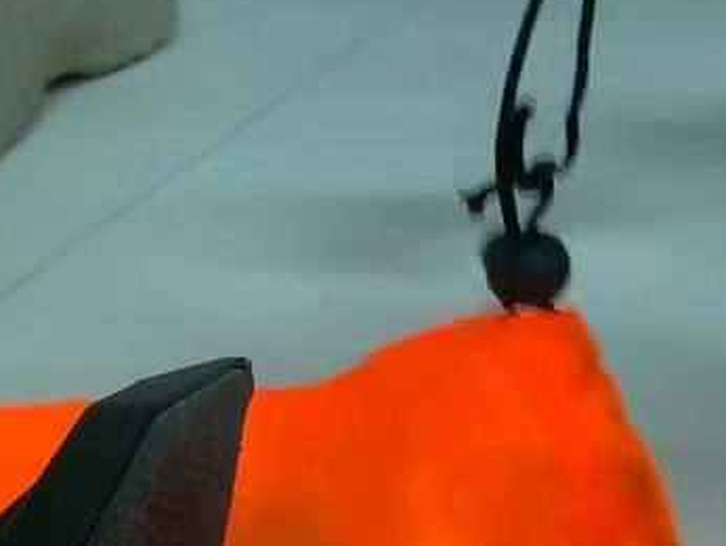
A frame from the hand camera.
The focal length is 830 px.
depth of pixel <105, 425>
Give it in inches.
about 3.0 inches

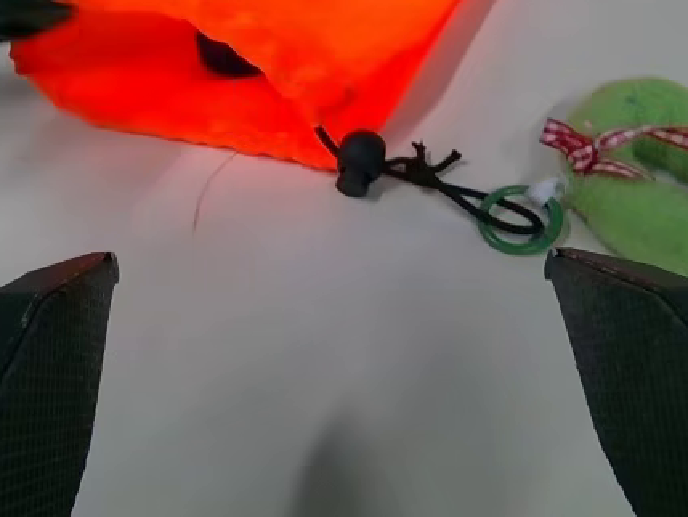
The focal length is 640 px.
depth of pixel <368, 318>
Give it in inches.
about 6.4 inches

